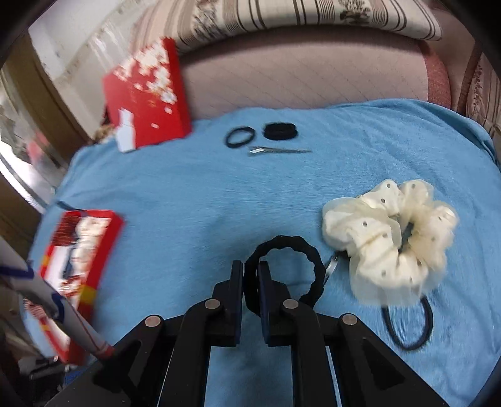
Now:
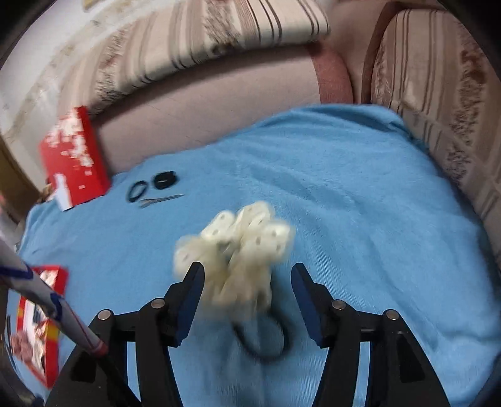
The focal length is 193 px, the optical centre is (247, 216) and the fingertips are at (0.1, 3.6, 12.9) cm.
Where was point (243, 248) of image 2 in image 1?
[431, 223]
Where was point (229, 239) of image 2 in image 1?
[398, 212]
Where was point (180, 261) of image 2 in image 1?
[358, 226]
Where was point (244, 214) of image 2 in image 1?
[409, 189]
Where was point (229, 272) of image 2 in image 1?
[407, 248]
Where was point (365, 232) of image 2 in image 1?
[479, 236]
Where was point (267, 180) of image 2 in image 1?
[404, 161]
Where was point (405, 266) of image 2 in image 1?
out of view
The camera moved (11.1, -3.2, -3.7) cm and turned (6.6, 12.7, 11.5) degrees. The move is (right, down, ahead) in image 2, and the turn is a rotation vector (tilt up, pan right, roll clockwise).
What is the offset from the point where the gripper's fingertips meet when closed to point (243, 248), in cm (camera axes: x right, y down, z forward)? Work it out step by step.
Match in image 1: (431, 223)
Lens distortion: too large to triangulate
Depth ~ 15.2 cm
Right of the camera = (x - centre x) * depth / focal length = (243 - 247) * 15.2 / 193 = -0.3 cm
Down from the camera = (y - centre y) * depth / focal length = (248 - 216) * 15.2 / 193 = 2.5 cm
Offset = (right, down, depth) - fingertips = (-0.3, 2.5, 15.2) - (0.1, 3.6, 12.9) = (-0.4, -1.1, 2.3) cm
Would the fingertips close on that exact spot? no
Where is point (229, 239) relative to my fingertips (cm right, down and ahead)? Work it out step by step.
Match in image 1: (398, 212)
Lens distortion: too large to triangulate
Depth ~ 17.8 cm
Right of the camera = (x - centre x) * depth / focal length = (229 - 247) * 17.8 / 193 = -1.7 cm
Down from the camera = (y - centre y) * depth / focal length = (239 - 216) * 17.8 / 193 = 2.1 cm
Offset = (right, down, depth) - fingertips = (-1.7, 2.1, 17.8) - (0.1, 3.6, 12.9) = (-1.8, -1.5, 4.9) cm
Would the fingertips close on that exact spot? no
